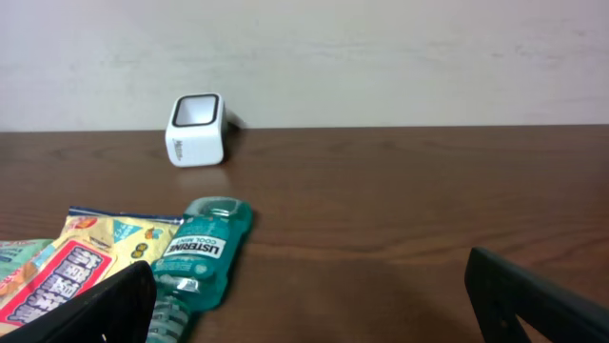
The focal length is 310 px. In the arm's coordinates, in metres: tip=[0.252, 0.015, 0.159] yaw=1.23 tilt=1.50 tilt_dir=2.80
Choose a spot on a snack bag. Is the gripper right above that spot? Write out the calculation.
Snack bag: pixel (105, 242)
Where the gripper would land: below the picture
Gap right in the picture: about -0.203 m
Gap up in the picture: about 0.166 m
Picture right, in the arm's axes = (cos(yaw), sin(yaw)) = (cos(1.23), sin(1.23)) = (0.334, 0.942)
Picture up, in the arm's axes = (-sin(yaw), cos(yaw)) = (-0.942, 0.334)
Move = gap right * picture right + gap up * picture up = -0.203 * (0.334, 0.942) + 0.166 * (-0.942, 0.334) = (-0.224, -0.136) m
New position = tip + move = (0.252, 0.015) + (-0.224, -0.136) = (0.028, -0.121) m
Length of the move = sqrt((-0.224)^2 + (-0.136)^2) = 0.262 m
Lined up (within 0.02 m)? 0.262 >= 0.02, so no
